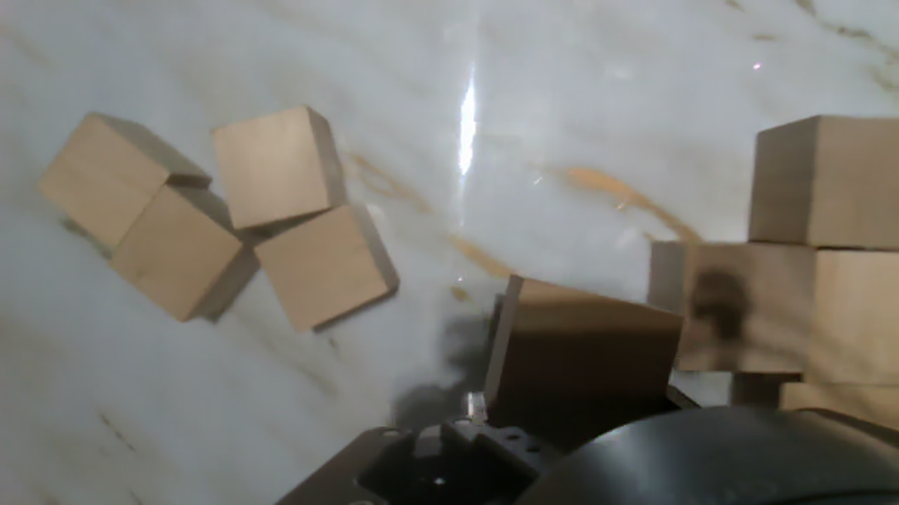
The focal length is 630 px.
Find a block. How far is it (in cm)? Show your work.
Pixel: (114, 166)
Endpoints: (86, 229), (156, 138)
Size in pixels = sqrt((156 - 86)^2 + (229 - 138)^2) = 115 px
Real size ≈ 5.8 cm
Depth = focal length * real size / size in pixels = 630 * 5.8 / 115 = 31.8 cm
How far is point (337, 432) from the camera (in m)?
0.360
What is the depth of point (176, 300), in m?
0.308
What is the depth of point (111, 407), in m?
0.363
